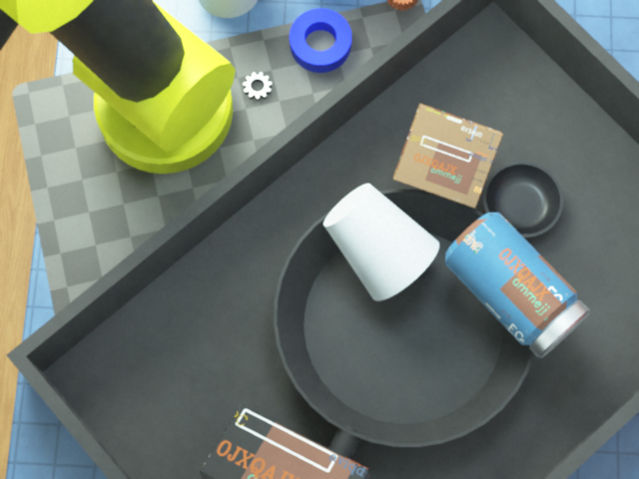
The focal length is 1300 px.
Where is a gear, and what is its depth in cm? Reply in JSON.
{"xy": [261, 93], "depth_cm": 127.8}
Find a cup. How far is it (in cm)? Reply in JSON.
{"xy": [379, 241], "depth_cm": 114.6}
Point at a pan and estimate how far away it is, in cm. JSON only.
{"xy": [395, 344], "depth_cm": 120.5}
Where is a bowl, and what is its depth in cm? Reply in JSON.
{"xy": [524, 197], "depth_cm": 124.7}
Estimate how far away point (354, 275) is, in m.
1.224
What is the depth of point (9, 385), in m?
1.830
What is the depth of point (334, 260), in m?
1.229
